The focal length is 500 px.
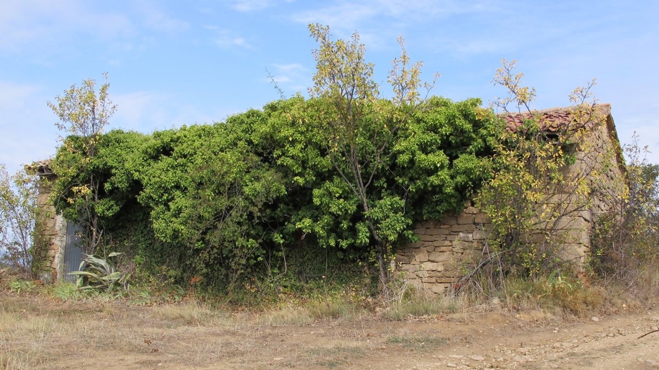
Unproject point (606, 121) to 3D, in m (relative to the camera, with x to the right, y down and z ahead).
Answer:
(6.39, -1.46, 11.58)

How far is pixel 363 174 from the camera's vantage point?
10.4 m

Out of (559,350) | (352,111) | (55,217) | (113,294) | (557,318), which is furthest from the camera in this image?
(55,217)

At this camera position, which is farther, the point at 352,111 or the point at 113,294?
the point at 113,294

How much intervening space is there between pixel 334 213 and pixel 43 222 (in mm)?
9620

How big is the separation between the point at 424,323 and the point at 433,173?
305 cm

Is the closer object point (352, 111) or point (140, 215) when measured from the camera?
point (352, 111)

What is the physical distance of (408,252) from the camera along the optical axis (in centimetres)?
1047

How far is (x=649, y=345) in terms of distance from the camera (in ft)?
21.5

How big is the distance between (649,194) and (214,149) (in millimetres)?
9271

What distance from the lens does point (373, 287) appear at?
10.4 metres

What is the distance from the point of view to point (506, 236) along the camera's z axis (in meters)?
9.34

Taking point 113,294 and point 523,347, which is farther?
point 113,294

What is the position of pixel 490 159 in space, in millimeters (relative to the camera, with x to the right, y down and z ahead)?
(3071, -487, 9570)

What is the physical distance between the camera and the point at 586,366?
571 centimetres

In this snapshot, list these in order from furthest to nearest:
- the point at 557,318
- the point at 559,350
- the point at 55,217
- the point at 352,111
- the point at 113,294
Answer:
the point at 55,217
the point at 113,294
the point at 352,111
the point at 557,318
the point at 559,350

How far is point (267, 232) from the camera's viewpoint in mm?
11289

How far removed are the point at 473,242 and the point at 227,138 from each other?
5790 mm

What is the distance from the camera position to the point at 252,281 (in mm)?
11297

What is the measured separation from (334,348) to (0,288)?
35.8 feet

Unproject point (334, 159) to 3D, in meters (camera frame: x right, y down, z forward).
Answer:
(0.10, -0.51, 10.09)

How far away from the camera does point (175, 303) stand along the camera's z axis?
11.3 m

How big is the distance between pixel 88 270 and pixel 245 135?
572cm
